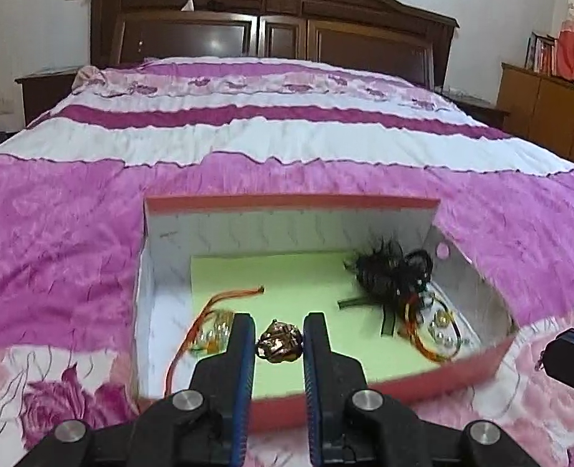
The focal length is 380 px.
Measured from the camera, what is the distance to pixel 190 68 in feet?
4.630

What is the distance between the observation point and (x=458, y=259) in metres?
0.337

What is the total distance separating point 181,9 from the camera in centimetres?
167.1

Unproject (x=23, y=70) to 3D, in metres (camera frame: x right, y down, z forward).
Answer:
(-1.504, -0.942, 1.671)

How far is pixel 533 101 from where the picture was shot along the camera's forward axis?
1.854m

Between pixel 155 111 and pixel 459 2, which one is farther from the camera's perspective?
pixel 459 2

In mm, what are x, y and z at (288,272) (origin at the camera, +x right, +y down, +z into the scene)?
(2, 36, 347)

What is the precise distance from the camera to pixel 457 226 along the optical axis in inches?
18.58

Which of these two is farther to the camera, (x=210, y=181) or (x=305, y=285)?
(x=210, y=181)

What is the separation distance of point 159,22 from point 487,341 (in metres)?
1.948

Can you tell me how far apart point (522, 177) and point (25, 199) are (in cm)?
91.7

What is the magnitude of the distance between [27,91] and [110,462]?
2023 millimetres

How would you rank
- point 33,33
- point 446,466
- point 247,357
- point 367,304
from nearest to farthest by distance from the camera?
1. point 446,466
2. point 247,357
3. point 367,304
4. point 33,33

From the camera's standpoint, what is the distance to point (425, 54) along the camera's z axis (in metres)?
1.906

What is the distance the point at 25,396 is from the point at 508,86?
2677 mm

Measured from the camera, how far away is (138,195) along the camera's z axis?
45.5 centimetres

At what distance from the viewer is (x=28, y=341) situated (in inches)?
9.53

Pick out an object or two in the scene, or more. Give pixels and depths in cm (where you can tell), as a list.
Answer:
- orange cord bracelet [214, 334]
- small gold-brown ornament [280, 341]: 11.7 cm
- red box [295, 204]: 32.0 cm
